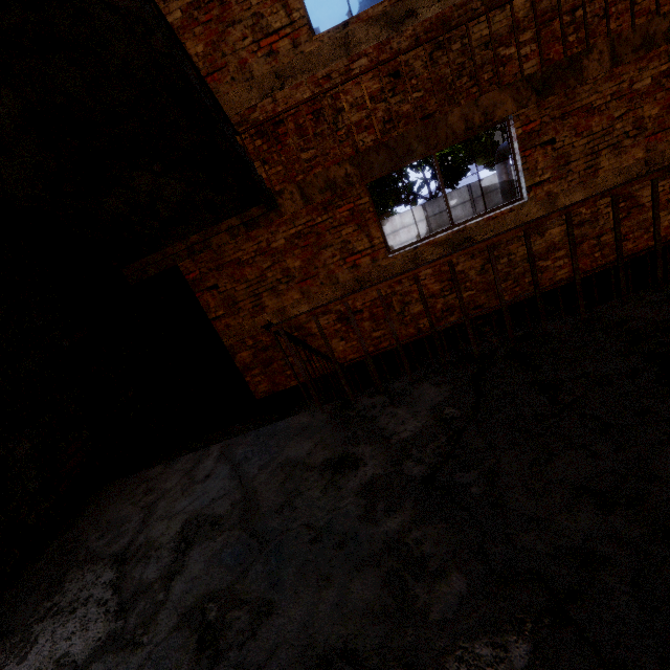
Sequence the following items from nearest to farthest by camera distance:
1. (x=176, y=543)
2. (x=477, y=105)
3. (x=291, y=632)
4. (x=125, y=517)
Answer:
(x=291, y=632) → (x=176, y=543) → (x=125, y=517) → (x=477, y=105)

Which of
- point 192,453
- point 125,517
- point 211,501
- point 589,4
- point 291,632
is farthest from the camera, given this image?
point 589,4

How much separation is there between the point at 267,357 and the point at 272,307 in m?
1.11

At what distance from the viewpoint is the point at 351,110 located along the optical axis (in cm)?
540

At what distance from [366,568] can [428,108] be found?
20.6ft

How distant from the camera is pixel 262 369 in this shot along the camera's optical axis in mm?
7102

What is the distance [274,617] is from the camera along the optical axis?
56.0 inches

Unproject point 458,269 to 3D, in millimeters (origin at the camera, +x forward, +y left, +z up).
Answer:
(6379, -2342, 1246)

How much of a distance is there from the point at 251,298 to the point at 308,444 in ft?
15.2

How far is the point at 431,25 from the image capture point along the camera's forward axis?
5016mm

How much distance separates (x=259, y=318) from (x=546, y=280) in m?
5.67

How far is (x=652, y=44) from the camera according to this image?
151 inches

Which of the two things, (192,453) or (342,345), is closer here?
(192,453)

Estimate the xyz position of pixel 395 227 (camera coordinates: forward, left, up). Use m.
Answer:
(21.64, -3.89, 6.93)

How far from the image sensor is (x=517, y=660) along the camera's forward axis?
1.03 m

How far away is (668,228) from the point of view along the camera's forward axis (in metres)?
6.16

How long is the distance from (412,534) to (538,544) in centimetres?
49

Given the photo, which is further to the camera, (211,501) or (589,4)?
(589,4)

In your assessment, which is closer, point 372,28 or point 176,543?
point 176,543

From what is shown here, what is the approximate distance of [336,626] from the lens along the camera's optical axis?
1.30 metres

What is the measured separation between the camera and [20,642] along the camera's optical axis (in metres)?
1.84

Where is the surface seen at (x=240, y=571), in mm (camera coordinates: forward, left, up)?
(1688, 477, -1189)

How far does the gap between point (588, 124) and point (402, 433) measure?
6.53 metres
